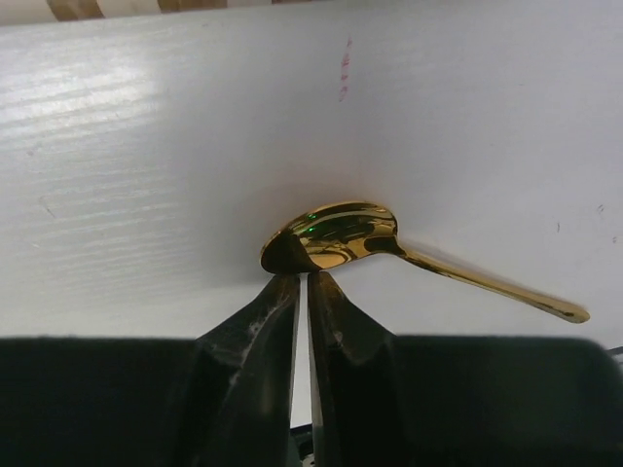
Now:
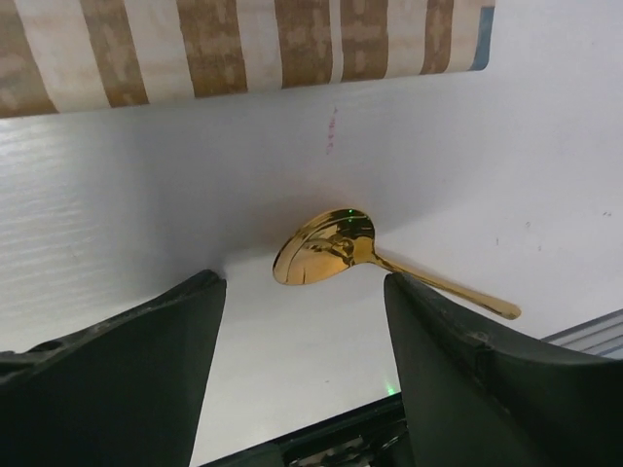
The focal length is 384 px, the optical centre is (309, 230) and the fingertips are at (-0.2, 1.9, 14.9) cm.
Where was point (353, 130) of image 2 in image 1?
[372, 71]
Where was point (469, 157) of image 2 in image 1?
[523, 117]
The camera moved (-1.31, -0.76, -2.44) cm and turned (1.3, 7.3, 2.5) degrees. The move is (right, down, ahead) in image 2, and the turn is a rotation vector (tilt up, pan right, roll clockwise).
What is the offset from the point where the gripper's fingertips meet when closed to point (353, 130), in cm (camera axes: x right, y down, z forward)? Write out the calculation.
Match in image 1: (372, 71)
Lens distortion: small
Corrected for the turn = (372, 71) rotated by (-1.3, -7.3, -2.5) degrees = (316, 81)
Disparity in y = 81 - 130 = -49 px
Pixels from centre = 81 - 230 = -149 px
Depth = (focal length · move down - pixels from centre · move ahead) / disparity = (384 · (-0.76) - (-149) · (-2.44)) / (-49) = (-291.84 - 363.56) / (-49) = -655.4 / (-49) = 13.4 cm
Right of the camera = (x - centre x) · depth / focal length = (353 - 309) · 13.4 / 384 = 1.5 cm
Down from the camera = (y - centre y) · depth / focal length = (130 - 230) · 13.4 / 384 = -3.5 cm
Offset = (right, down, depth) - fingertips = (1.5, -3.5, 13.4) - (-0.2, 1.9, 14.9) = (1.7, -5.4, -1.5) cm
If I closed now, would that point be between the fingertips? no
